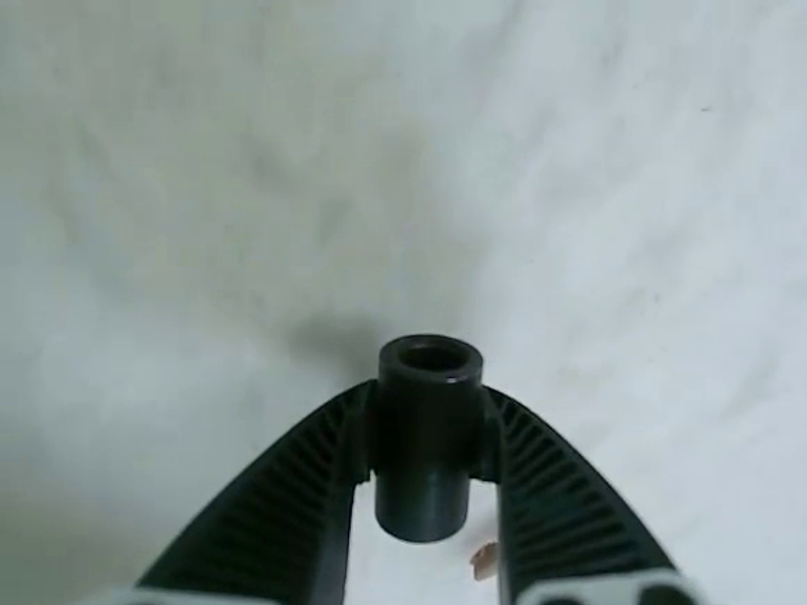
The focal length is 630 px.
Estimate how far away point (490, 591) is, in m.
0.160
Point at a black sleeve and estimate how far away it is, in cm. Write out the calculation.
Position in the image: (429, 461)
Edge pixels: (433, 335), (433, 541)
Size in pixels = 541 - 335 = 206 px
Actual size ≈ 4.1 cm
Depth = focal length * actual size / size in pixels = 630 * 4.1 / 206 = 12.5 cm
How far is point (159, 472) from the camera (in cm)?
14.4
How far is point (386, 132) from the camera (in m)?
0.130
